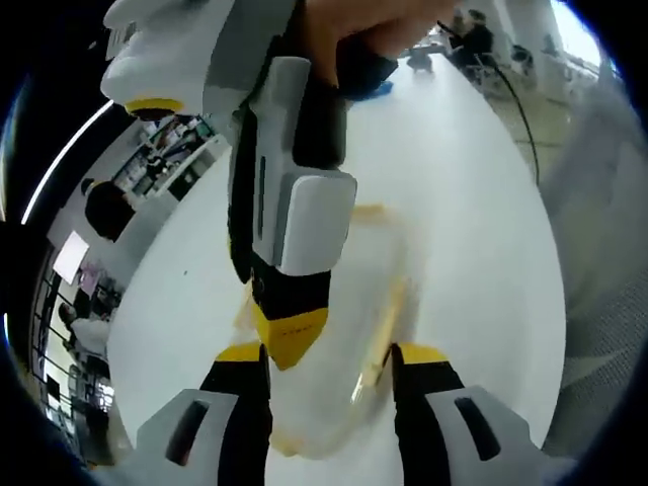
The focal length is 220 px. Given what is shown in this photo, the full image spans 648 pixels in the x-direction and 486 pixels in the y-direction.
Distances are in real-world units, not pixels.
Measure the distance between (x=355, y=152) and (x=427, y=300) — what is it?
0.968 ft

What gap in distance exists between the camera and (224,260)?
1.097 feet

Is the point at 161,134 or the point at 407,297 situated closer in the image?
the point at 407,297

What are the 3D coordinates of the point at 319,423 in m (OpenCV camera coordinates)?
(-0.009, 0.153, 0.135)

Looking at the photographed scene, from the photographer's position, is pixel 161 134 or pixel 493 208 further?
pixel 161 134

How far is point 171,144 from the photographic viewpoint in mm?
3385

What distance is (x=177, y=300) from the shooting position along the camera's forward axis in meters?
0.336

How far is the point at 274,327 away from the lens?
0.233ft

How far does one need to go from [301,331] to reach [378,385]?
114 millimetres

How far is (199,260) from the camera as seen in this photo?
1.246 ft

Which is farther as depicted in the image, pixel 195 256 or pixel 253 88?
pixel 195 256

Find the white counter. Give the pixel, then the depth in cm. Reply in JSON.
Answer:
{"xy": [476, 203], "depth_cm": 20.0}

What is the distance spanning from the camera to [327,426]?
0.430 ft

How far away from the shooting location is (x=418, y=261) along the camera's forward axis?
19.3cm

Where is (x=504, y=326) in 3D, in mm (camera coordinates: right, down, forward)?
(141, 67, 121)

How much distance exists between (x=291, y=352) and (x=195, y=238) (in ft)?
1.628

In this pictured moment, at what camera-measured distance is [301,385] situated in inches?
6.46

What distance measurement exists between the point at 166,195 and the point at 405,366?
2.830 m

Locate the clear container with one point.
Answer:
(350, 334)
